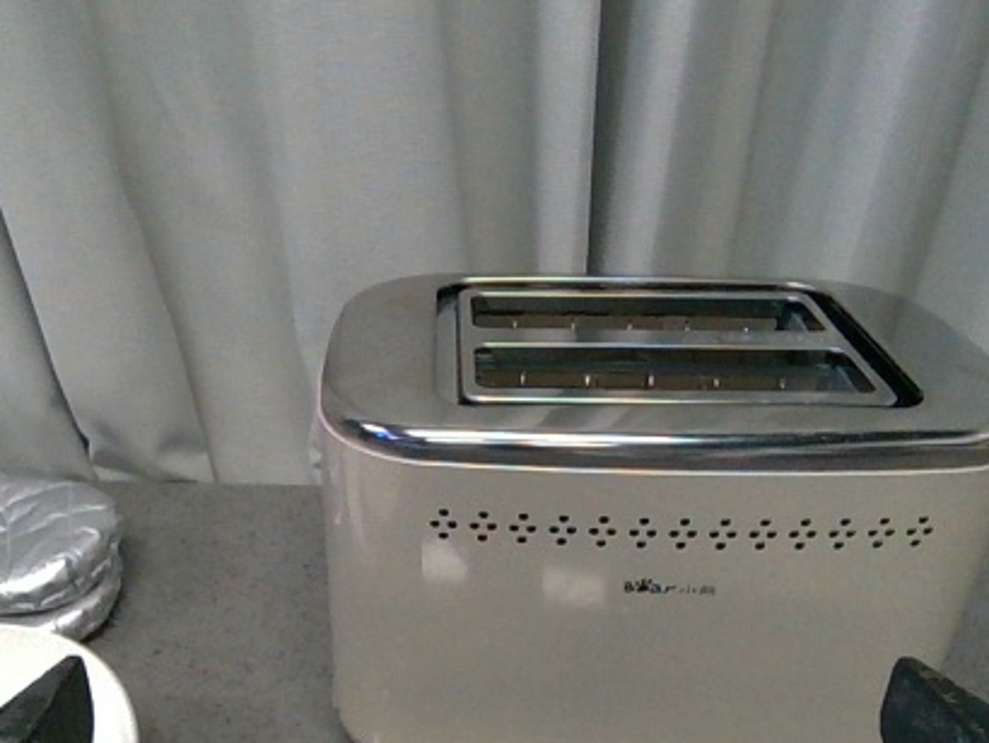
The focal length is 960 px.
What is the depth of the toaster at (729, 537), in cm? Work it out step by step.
True size ≈ 23.2 cm
Edge pixels: (327, 532), (988, 541)
Size in pixels = √((988 − 327)² + (541 − 532)²) = 661 px
Distance from the camera = focal length × true size / size in pixels = 960 × 23.2 / 661 = 33.7 cm
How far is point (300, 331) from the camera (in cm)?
57.5
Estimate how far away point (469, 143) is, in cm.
52.8
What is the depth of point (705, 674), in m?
0.35
